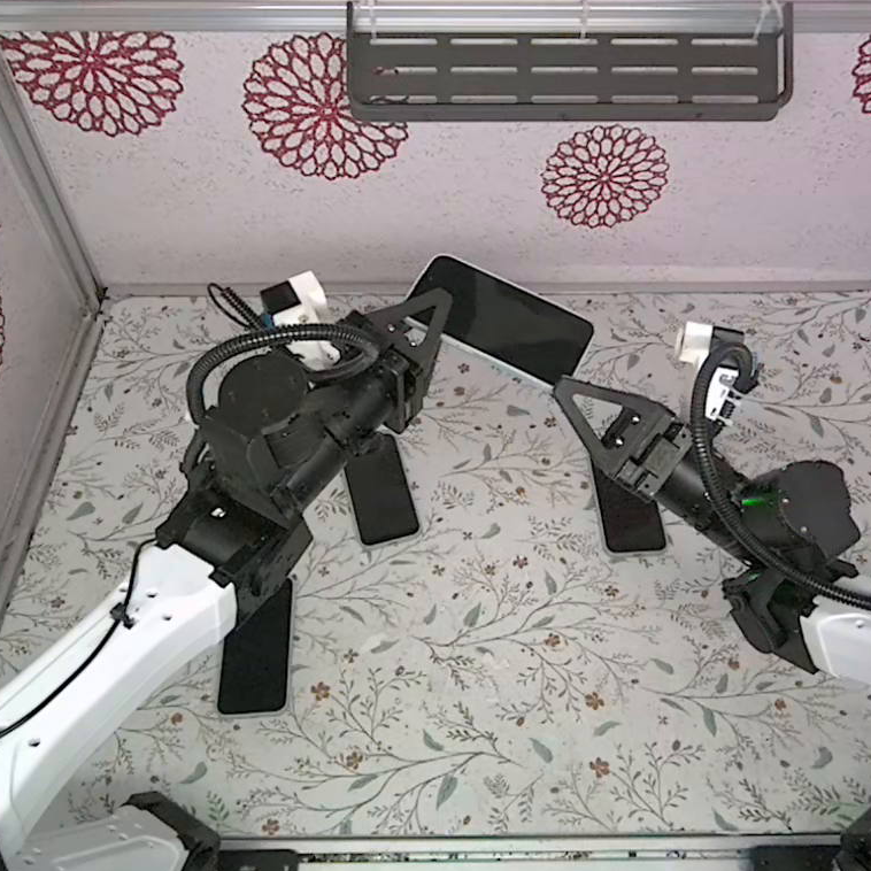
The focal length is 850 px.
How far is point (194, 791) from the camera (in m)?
0.818
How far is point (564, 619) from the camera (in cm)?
93.0
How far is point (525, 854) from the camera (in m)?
0.788
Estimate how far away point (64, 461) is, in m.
1.055
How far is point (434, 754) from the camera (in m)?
0.840
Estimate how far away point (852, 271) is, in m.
1.270
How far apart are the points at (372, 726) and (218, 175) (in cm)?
70.9
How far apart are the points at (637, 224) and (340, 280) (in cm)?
63.7
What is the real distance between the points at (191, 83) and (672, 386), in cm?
71.6
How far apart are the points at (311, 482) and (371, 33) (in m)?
0.565
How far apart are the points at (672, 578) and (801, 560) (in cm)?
37.2
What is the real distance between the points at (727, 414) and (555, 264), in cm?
63.2
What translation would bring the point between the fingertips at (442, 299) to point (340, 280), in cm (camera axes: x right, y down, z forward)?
-8.3, -1.5, -0.1
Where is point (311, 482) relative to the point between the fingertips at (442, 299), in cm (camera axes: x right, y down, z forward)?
-9.0, 13.6, -9.7
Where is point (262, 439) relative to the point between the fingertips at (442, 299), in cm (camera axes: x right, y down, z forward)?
-10.8, 10.0, -16.7
